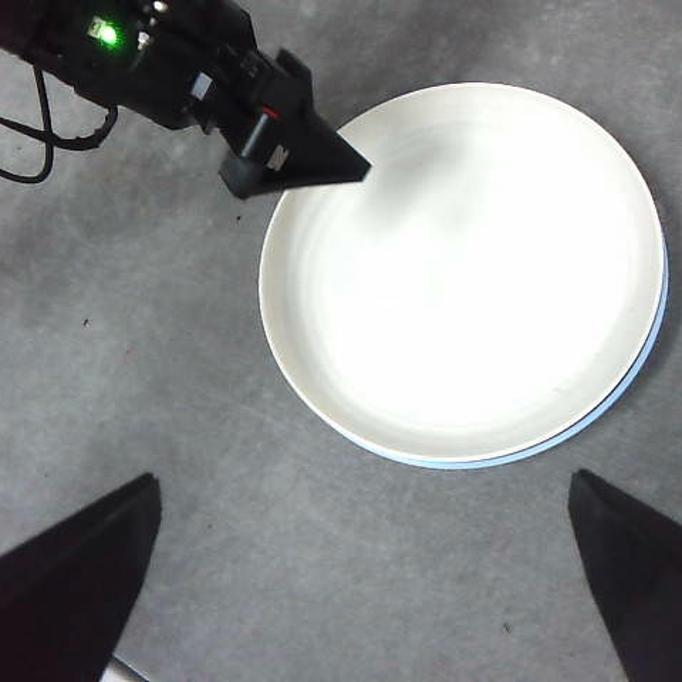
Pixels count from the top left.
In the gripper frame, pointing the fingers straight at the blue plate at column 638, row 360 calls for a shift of 12.4 cm right and 4.3 cm down.
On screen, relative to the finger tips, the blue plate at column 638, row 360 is higher.
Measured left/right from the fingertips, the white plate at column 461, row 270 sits 5.3 cm right.
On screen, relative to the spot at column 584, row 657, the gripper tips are higher.
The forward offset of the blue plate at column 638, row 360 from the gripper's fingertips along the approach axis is 16.5 cm.
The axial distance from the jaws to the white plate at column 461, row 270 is 24.1 cm.
